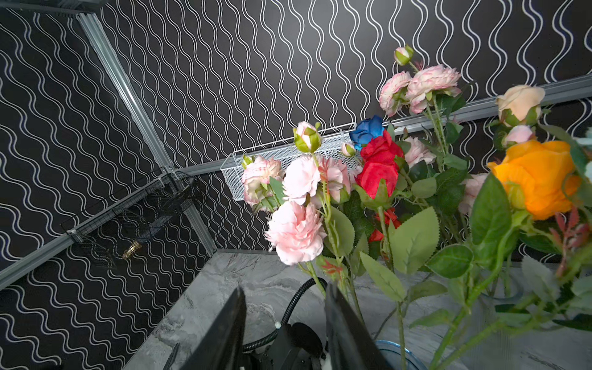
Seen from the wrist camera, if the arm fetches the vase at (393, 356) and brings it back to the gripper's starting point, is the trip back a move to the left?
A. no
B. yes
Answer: B
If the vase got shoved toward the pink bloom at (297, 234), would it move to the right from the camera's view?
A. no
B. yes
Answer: A
